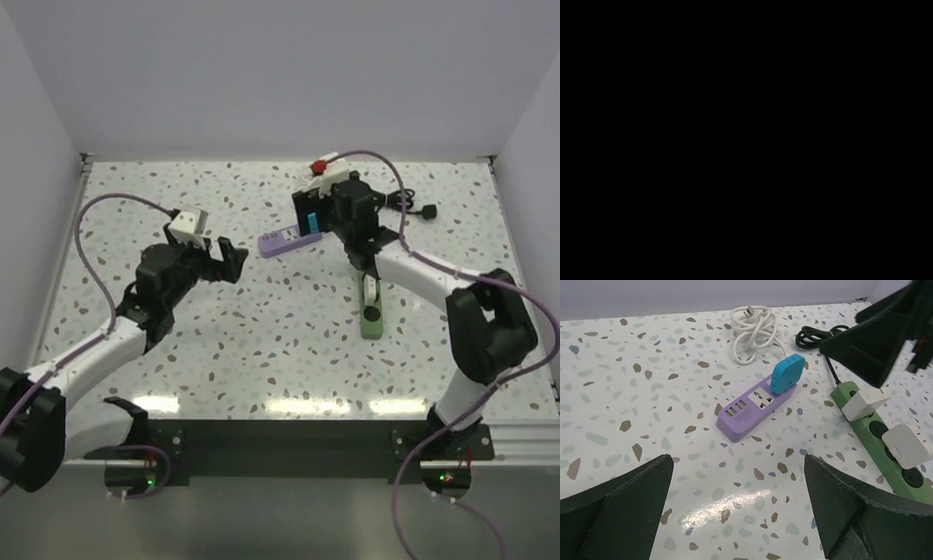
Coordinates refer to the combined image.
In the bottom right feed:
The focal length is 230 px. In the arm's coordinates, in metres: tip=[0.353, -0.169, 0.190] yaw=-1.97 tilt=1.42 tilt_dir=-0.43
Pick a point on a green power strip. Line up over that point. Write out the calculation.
Green power strip: pixel (876, 440)
Where the gripper would land: (713, 513)
Gap right in the picture: about 0.266 m
Gap up in the picture: about 0.122 m
Picture right, in the arm's axes = (cos(yaw), sin(yaw)) = (cos(-1.97), sin(-1.97)) = (-0.389, -0.921)
Picture up, in the arm's axes = (-sin(yaw), cos(yaw)) = (0.921, -0.389)
Move = gap right * picture right + gap up * picture up = 0.266 * (-0.389, -0.921) + 0.122 * (0.921, -0.389) = (0.009, -0.292) m
Goal = tip + move = (0.353, -0.169) + (0.009, -0.292) = (0.362, -0.461) m
Length of the move = sqrt(0.009^2 + (-0.292)^2) = 0.292 m
Lined up to begin with (within 0.02 m)? 0.292 >= 0.02, so no
